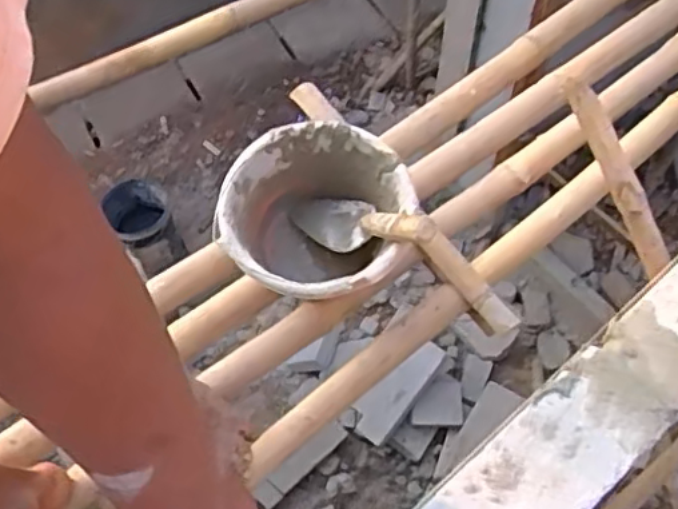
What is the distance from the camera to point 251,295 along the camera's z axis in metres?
1.18

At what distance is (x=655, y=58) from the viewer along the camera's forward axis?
1414 millimetres

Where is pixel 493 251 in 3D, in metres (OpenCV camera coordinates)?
(0.250, -0.005, 1.225)

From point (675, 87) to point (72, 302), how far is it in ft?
4.47

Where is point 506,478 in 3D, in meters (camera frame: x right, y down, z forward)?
(0.114, 0.153, 0.525)

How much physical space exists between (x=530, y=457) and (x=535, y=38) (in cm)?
107.4

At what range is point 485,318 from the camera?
1.16 m

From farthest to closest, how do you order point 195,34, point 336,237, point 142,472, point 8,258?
1. point 195,34
2. point 336,237
3. point 142,472
4. point 8,258

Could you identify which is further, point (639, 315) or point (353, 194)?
point (353, 194)

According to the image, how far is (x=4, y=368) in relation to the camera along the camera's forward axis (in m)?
0.31

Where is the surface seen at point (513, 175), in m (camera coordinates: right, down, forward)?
(0.301, -0.137, 1.296)

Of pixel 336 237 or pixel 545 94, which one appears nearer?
pixel 336 237

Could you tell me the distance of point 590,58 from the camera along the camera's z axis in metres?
1.42

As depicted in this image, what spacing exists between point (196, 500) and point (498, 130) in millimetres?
1088

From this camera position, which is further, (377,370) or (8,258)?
(377,370)

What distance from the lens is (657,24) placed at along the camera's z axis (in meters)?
1.44

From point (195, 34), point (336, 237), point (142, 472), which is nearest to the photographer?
point (142, 472)

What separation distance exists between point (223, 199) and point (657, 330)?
0.61 m

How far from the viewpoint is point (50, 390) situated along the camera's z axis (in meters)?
0.32

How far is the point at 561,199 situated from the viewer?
3.939 feet

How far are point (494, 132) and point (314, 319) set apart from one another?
0.51m

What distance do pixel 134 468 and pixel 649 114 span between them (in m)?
1.25

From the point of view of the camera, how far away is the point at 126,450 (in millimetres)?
338
